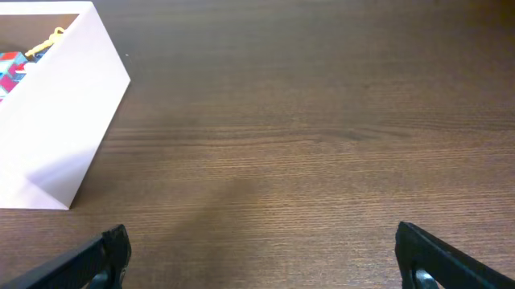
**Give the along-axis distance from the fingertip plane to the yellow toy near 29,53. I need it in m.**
0.199 m

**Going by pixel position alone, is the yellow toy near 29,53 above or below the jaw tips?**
above

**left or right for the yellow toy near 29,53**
left

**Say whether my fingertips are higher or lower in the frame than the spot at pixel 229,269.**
higher

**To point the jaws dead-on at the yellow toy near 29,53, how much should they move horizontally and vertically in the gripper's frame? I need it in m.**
0.227 m left, then 0.046 m up

